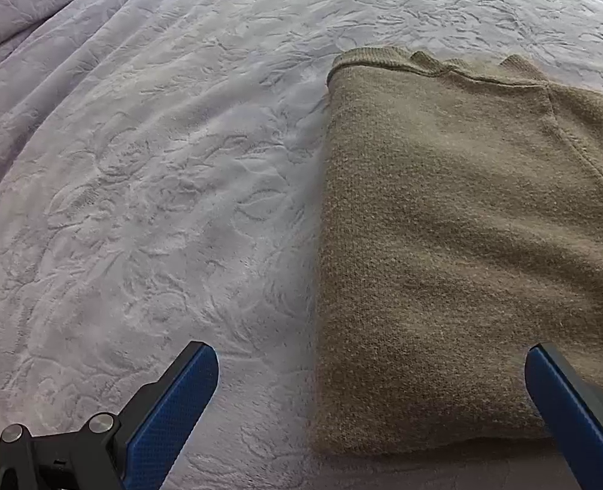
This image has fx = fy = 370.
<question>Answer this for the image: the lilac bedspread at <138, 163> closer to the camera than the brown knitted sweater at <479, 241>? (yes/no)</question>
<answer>No.</answer>
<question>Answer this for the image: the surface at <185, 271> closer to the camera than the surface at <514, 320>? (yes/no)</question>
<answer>No.</answer>
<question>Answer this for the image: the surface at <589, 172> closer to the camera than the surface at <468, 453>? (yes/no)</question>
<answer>No.</answer>
